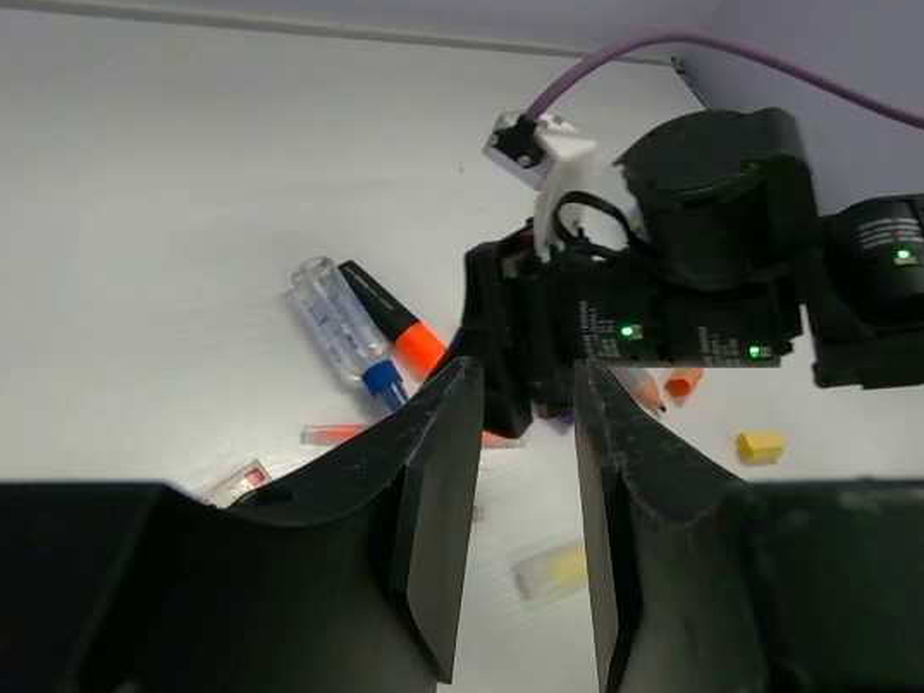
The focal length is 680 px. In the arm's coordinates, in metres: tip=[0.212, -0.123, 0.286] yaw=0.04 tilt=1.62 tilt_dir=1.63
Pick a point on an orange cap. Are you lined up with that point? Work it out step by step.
Orange cap: pixel (418, 344)
Going straight down, the gripper lands at: (308, 665)
Gap right in the picture ~ 0.027 m
Gap up in the picture ~ 0.204 m
Picture right, in the arm's axes = (cos(yaw), sin(yaw)) = (cos(0.04), sin(0.04)) = (0.999, 0.040)
Picture up, in the arm's axes = (-sin(yaw), cos(yaw)) = (-0.040, 0.999)
Move = gap right * picture right + gap up * picture up = 0.027 * (0.999, 0.040) + 0.204 * (-0.040, 0.999) = (0.019, 0.205) m
Goal = tip + move = (0.212, -0.123) + (0.019, 0.205) = (0.231, 0.082) m
Distance to move = sqrt(0.019**2 + 0.205**2) = 0.206 m
Lined up (within 0.02 m)? 0.206 >= 0.02, so no
